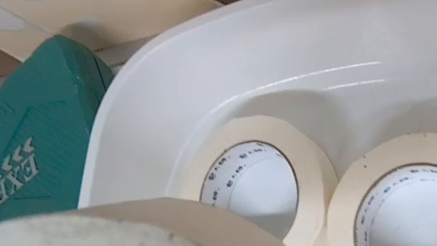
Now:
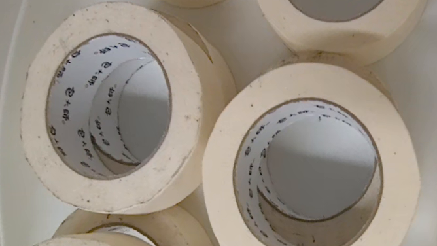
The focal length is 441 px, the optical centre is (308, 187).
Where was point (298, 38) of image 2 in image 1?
out of view
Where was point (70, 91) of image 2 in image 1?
out of view
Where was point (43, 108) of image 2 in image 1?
out of view
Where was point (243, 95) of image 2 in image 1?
out of view
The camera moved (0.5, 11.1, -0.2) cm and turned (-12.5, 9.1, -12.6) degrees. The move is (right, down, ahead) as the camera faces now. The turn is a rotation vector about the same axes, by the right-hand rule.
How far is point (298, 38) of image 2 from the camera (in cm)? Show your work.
Match in image 1: out of view, so can't triangulate
Estimated depth ≈ 27.7 cm
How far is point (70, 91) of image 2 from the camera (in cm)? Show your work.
Match in image 1: out of view, so can't triangulate
Estimated depth ≈ 27.6 cm
